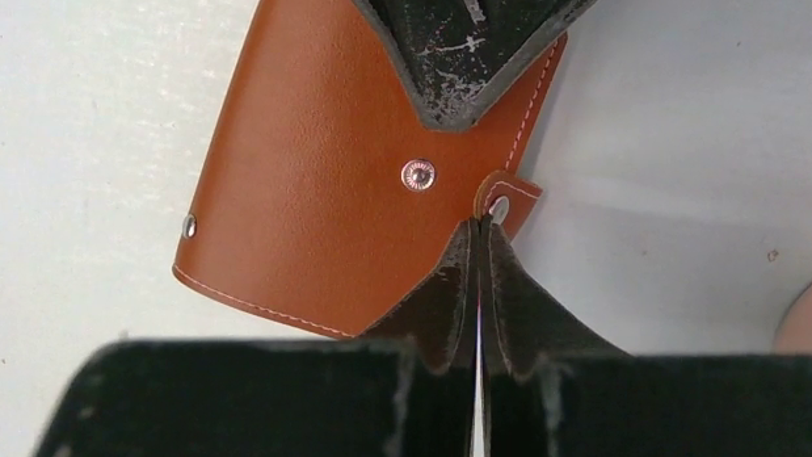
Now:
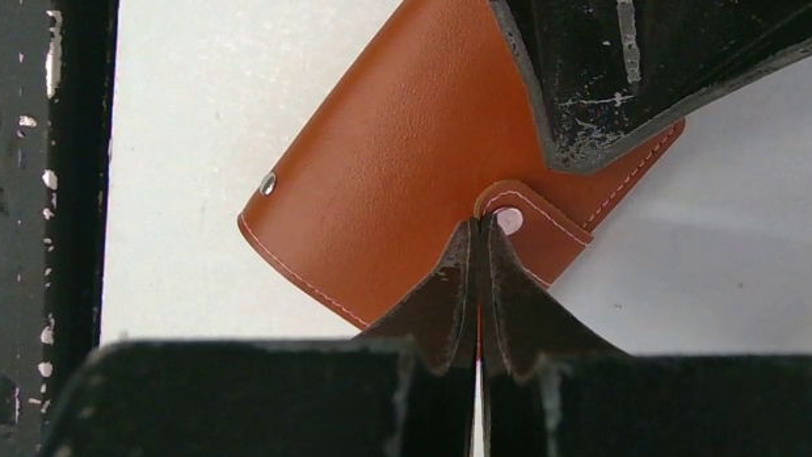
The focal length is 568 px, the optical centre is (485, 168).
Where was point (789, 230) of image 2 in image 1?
[685, 194]
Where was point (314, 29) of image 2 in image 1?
[190, 10]
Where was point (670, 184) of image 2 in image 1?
[566, 154]
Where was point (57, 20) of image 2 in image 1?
out of view
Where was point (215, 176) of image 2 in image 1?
[97, 168]
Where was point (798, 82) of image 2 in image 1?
[681, 47]
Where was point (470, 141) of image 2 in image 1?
[352, 115]
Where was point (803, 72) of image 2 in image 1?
[685, 38]
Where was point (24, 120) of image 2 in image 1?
out of view
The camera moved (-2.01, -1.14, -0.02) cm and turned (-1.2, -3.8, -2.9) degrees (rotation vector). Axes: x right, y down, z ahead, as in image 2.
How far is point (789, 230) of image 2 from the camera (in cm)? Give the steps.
Match in image 1: (685, 194)
Lens distortion: small
Without the rotation = (685, 194) rotated by (1.2, 3.8, 2.9) degrees = (727, 194)
Shift in x = 727 - 789 = -62 px
Pixels from centre = 727 - 485 = 242 px
Depth = (focal length * move right - pixels from centre * move ahead) / shift = (568 * (-2.01) - 242 * (-0.02)) / (-62) = (-1141.68 - (-4.84)) / (-62) = -1136.84 / (-62) = 18.3 cm
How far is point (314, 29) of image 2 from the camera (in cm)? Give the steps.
Match in image 1: (190, 10)
Lens distortion: small
Without the rotation = (190, 10) rotated by (1.2, 3.8, 2.9) degrees = (243, -11)
Shift in x = 243 - 314 = -71 px
Pixels from centre = 243 - 485 = -242 px
Depth = (focal length * move right - pixels from centre * move ahead) / shift = (568 * (-2.01) - (-242) * (-0.02)) / (-71) = (-1141.68 - 4.84) / (-71) = -1146.52 / (-71) = 16.1 cm
